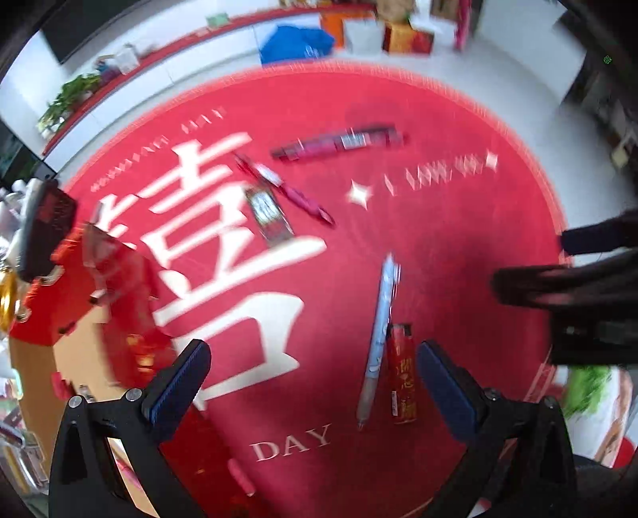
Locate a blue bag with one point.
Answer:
(295, 40)

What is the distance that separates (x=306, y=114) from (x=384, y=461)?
14.01 inches

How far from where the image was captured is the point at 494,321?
0.547 feet

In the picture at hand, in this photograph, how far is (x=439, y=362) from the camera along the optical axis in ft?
0.279

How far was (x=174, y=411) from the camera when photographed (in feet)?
0.219

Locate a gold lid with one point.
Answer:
(5, 295)

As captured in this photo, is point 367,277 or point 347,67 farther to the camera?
point 347,67

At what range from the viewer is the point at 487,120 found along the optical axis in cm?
25.1

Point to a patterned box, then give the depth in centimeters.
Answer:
(269, 214), 20.4 centimeters

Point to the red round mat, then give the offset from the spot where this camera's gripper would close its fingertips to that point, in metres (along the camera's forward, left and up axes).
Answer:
[439,247], offset (0.059, -0.108, 0.055)

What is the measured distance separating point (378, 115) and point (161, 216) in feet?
0.894

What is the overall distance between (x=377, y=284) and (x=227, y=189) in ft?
0.541

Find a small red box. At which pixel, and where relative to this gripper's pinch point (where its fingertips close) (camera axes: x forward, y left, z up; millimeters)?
(402, 379), offset (27, -65, -44)

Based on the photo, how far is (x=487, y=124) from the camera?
248 millimetres

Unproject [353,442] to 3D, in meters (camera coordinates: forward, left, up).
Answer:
(0.147, -0.029, -0.127)

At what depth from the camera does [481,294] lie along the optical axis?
0.175 metres

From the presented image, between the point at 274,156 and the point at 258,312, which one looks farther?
the point at 274,156

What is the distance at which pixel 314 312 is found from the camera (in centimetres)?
17.9

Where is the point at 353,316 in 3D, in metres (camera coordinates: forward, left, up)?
(0.176, -0.029, -0.034)

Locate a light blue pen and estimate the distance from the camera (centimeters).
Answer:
(379,335), 16.8 centimeters

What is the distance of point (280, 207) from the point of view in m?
0.206

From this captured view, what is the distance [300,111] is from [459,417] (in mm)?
318

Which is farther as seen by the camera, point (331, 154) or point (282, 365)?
point (331, 154)
